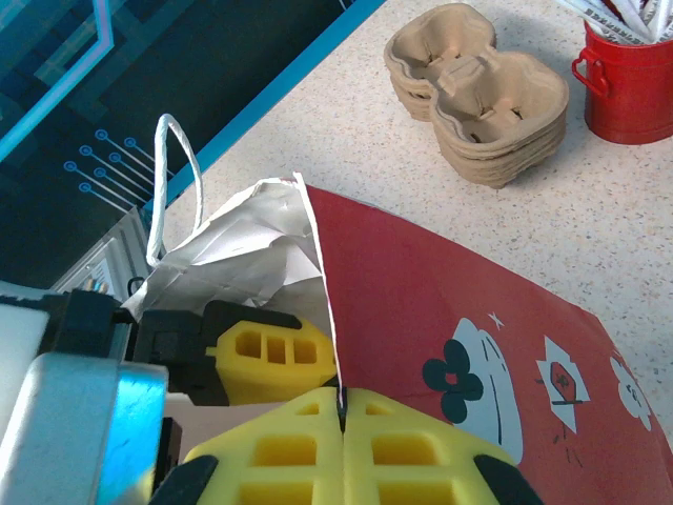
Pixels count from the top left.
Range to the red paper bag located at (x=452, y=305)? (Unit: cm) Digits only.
12.5
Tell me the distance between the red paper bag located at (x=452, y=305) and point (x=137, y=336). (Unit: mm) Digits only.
105
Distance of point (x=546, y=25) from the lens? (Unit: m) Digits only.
0.493
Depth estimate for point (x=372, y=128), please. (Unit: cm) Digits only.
55.5
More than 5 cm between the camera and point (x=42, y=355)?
yes
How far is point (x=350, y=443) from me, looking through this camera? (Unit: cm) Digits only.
6.7
